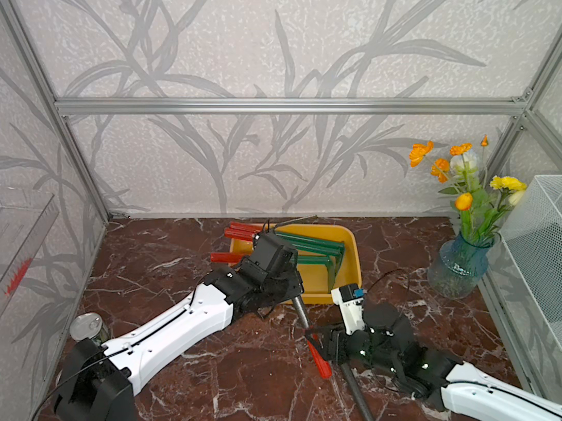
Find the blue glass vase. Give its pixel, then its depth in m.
(464, 256), 0.932 m
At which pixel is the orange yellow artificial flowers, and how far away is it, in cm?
(479, 204), 89.1 cm
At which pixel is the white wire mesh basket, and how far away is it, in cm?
(551, 247), 99.1 cm
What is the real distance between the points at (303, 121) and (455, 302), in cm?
64.3
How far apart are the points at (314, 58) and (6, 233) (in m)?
0.78
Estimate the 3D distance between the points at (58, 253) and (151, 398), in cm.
46.8
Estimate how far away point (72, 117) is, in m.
0.99
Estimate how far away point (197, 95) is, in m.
0.96
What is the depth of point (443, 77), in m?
0.94
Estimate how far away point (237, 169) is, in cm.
114.3
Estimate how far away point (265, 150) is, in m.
1.09
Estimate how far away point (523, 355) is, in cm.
98.0
